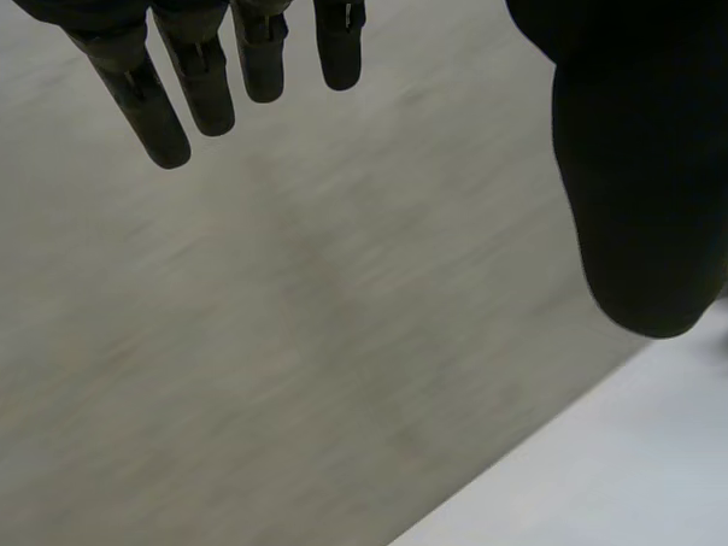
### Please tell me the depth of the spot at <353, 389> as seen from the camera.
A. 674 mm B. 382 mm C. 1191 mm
A.

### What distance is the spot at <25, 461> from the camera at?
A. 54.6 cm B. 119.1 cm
A.

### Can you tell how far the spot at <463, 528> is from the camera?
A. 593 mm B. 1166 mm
A.

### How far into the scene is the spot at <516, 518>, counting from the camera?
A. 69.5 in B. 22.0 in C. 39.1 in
B.

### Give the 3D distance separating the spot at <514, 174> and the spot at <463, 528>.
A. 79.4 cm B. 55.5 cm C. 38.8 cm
B.

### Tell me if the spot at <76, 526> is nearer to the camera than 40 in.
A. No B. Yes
B.

